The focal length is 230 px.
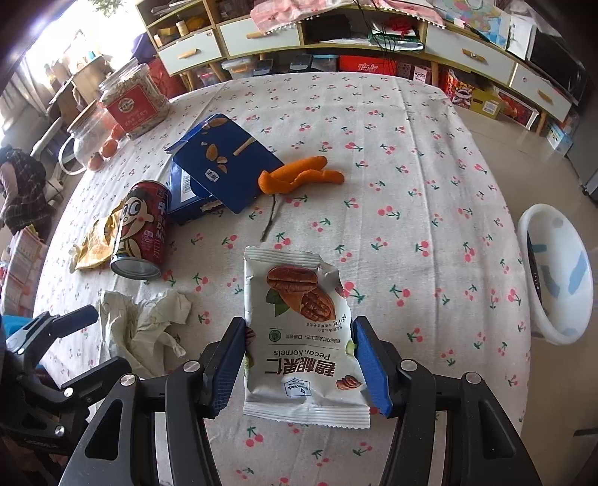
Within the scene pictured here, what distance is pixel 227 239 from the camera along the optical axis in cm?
19.1

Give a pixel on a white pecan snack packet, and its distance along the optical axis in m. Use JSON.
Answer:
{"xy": [299, 329], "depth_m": 0.114}

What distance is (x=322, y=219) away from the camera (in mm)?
185

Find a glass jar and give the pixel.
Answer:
[87, 134]

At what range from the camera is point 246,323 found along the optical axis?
11.3cm

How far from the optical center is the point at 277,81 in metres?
0.294

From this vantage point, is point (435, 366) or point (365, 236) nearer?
point (435, 366)

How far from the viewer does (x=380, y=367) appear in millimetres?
77

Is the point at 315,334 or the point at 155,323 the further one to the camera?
the point at 155,323

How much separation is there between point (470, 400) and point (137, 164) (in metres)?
0.424

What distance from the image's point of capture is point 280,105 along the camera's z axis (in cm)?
26.0

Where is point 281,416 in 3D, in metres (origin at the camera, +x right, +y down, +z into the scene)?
(-0.011, 0.084, 0.106)

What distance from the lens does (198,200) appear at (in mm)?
185

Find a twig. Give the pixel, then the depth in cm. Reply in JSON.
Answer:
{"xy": [270, 219], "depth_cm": 19.1}

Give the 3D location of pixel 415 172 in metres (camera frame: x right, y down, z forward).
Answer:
(0.111, -0.088, 0.191)

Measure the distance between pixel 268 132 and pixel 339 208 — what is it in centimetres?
14.1

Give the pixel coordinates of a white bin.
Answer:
(557, 273)

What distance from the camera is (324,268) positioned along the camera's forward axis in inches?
5.01

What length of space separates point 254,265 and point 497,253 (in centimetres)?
20.9

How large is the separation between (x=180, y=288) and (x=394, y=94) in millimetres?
362

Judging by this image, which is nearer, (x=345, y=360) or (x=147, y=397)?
(x=147, y=397)
